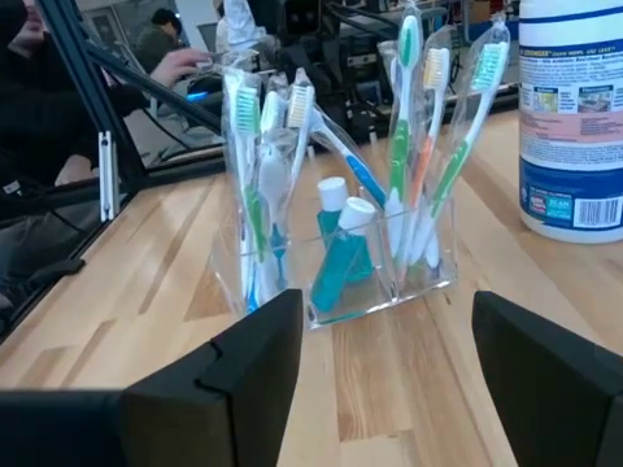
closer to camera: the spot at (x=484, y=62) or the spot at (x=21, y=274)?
the spot at (x=484, y=62)

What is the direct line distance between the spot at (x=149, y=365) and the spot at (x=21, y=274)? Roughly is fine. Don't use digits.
nine hundred fifty-eight millimetres

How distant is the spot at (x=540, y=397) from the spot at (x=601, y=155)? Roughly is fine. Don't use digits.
three hundred one millimetres

